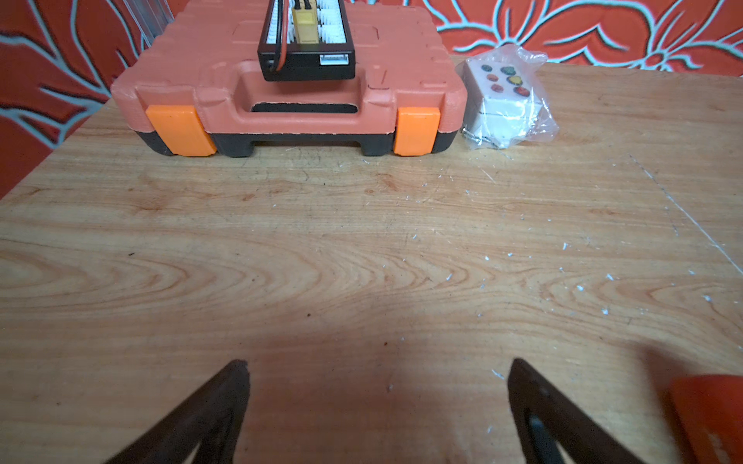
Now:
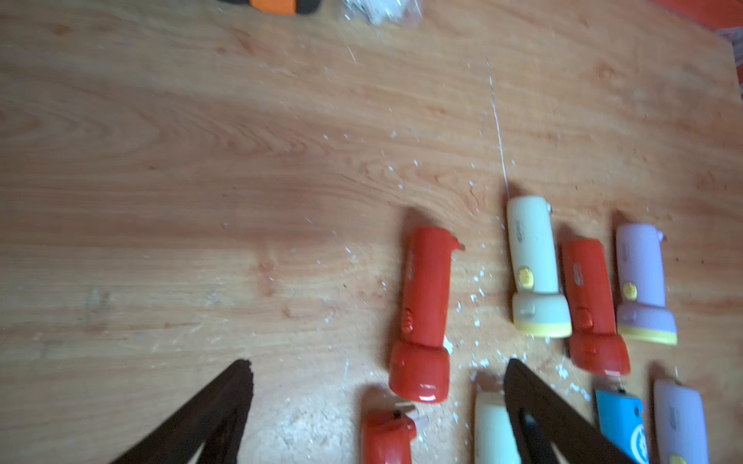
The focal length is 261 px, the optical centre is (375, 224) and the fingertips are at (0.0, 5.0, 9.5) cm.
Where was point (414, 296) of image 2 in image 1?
out of view
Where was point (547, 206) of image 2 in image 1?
out of view
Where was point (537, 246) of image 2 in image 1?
out of view
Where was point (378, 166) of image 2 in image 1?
[563, 286]
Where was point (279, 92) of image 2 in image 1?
[428, 219]
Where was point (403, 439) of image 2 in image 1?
out of view
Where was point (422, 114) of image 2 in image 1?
[588, 219]
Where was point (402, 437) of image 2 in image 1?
out of view
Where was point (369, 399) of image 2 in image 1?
out of view
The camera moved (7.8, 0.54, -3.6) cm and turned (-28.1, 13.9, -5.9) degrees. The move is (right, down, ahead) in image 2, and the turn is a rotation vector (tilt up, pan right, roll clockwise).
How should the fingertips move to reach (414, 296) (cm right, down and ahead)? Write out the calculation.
Match in image 1: out of view, so can't triangulate
Depth by eye ≈ 20.3 cm
Right of the camera ≈ 3.0 cm
Down from the camera ≈ 5.3 cm
From the fingertips = (right, down, depth) − fingertips = (3.0, 5.3, 20.3) − (0.0, 5.0, 9.5) = (3.0, 0.3, 10.8) cm
Is that point where the fingertips would close? no
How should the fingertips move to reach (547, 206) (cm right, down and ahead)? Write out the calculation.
Match in image 1: out of view, so can't triangulate
Depth by eye ≈ 25.8 cm
Right of the camera ≈ 17.0 cm
Down from the camera ≈ -1.6 cm
From the fingertips = (right, down, depth) − fingertips = (17.0, -1.6, 25.8) − (0.0, 5.0, 9.5) = (17.0, -6.6, 16.3) cm
Is that point where the fingertips would close? no
